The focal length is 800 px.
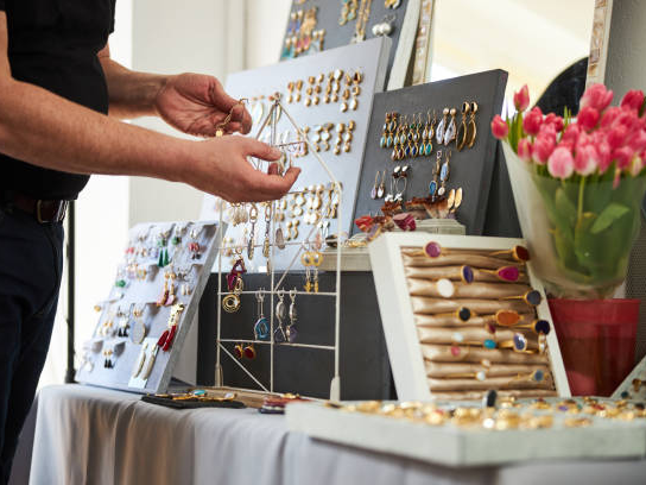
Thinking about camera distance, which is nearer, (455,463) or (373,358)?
(455,463)

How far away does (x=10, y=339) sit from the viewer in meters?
1.19

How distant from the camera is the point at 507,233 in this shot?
1.46 meters

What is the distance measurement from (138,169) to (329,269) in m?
0.44

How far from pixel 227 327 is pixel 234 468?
508 millimetres

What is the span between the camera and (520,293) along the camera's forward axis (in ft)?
3.94

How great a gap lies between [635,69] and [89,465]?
1.29 metres

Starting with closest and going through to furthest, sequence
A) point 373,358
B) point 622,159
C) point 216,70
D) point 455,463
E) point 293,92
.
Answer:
point 455,463, point 622,159, point 373,358, point 293,92, point 216,70

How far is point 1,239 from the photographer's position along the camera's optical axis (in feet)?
3.84

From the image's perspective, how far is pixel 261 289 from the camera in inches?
62.8

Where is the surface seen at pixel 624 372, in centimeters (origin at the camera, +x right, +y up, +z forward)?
(46, -20, 122)

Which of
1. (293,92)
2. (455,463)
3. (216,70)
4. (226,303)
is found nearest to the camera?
(455,463)

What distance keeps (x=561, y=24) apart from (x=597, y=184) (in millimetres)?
630

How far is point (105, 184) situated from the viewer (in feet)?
9.02

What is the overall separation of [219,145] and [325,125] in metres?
0.75

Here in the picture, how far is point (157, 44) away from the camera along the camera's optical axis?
8.93 feet

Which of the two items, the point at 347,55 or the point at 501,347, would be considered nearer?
the point at 501,347

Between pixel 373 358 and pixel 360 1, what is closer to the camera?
pixel 373 358

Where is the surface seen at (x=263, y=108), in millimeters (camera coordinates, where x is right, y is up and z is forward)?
(-153, 341, 2041)

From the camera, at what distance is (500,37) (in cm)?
169

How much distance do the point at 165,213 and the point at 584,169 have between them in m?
1.86

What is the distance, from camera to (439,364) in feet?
3.55

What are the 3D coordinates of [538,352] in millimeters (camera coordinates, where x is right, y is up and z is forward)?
(319, -163, 1185)
